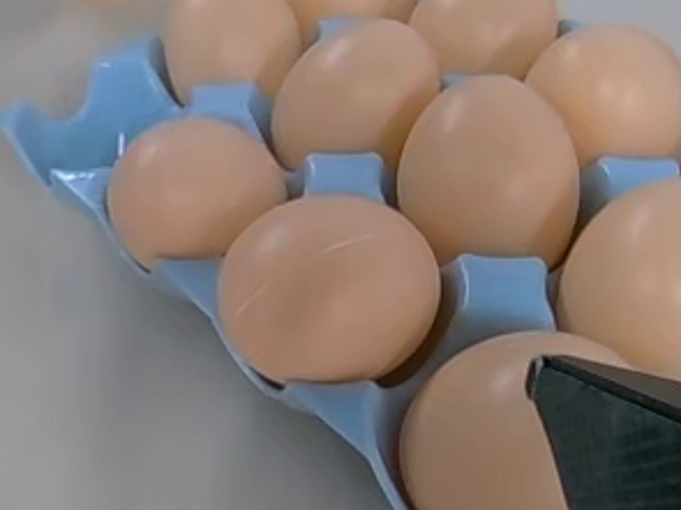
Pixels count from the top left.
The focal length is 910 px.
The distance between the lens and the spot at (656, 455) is 82 mm.
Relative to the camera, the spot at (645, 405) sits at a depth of 85 mm.
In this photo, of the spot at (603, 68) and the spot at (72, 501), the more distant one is the spot at (603, 68).
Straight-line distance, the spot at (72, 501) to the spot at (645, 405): 140 mm.
